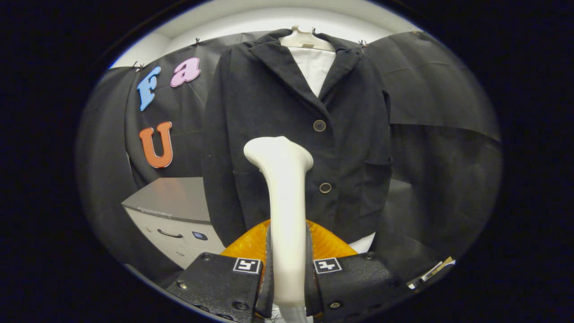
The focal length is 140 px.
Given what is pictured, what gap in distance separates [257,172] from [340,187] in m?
0.160

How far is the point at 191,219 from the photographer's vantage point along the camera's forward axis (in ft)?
0.853

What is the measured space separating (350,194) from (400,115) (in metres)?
0.683

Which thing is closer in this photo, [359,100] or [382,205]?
[359,100]

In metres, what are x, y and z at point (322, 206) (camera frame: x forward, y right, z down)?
(0.263, 0.060, 0.094)

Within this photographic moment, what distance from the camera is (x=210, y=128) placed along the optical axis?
0.223 meters

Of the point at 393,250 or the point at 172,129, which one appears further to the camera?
the point at 393,250

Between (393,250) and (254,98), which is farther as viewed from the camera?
(393,250)

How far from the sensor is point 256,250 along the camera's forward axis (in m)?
0.082

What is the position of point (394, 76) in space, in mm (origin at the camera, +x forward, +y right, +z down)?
(518, 616, -596)

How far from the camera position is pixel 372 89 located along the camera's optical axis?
25.6cm

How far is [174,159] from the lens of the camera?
62.0 cm

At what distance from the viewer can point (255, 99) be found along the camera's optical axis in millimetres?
218

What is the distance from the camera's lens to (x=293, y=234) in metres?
0.099

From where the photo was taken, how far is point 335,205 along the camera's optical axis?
0.268 meters

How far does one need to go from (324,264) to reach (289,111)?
0.241m

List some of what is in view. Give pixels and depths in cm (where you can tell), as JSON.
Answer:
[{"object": "white shirt", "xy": [314, 67], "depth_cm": 23.5}, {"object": "dark jacket", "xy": [264, 107], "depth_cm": 22.3}, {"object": "cream-white garment steamer", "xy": [284, 188]}, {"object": "grey-topped white cabinet", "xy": [172, 211]}, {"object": "pale hanger", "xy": [306, 39]}]

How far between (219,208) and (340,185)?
23.9cm
